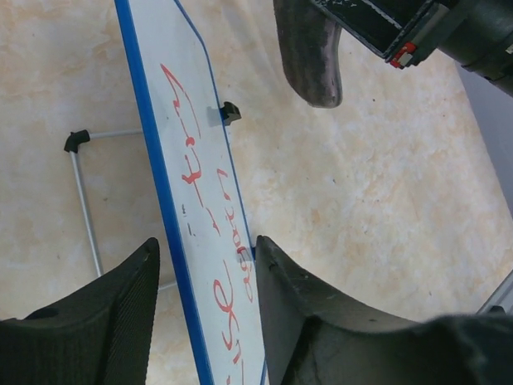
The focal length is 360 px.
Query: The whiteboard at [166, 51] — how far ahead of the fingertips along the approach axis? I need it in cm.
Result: 12.0 centimeters.
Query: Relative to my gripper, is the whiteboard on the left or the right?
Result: Left.
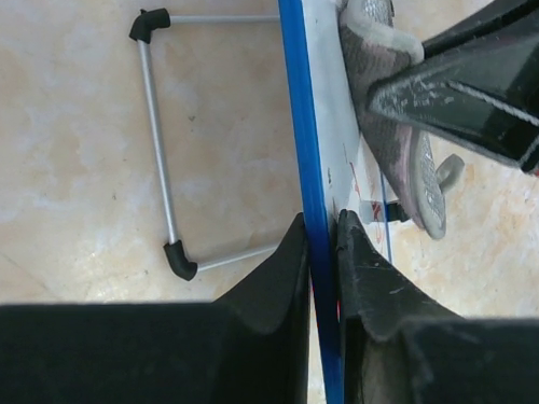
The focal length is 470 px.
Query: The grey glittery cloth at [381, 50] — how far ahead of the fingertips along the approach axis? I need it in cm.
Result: 7.1 centimeters.
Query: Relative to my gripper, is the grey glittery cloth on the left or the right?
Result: Right.
